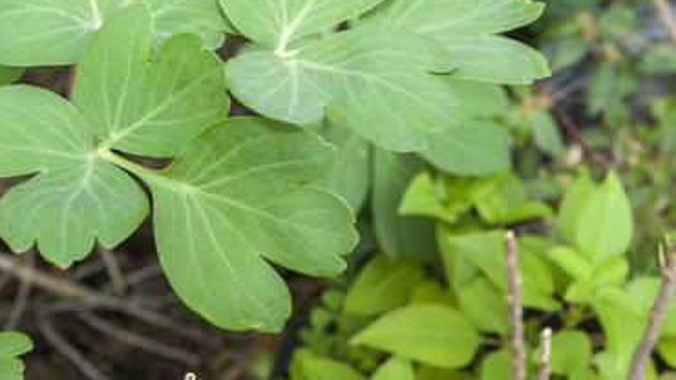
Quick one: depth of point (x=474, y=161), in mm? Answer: 481 millimetres.
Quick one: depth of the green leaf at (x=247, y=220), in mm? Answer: 344 millimetres.
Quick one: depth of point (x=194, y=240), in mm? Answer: 346 millimetres.
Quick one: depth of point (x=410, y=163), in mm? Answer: 499 millimetres.
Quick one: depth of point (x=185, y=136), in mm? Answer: 343 millimetres.
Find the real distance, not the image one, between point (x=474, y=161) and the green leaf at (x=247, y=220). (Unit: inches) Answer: 6.4 inches.
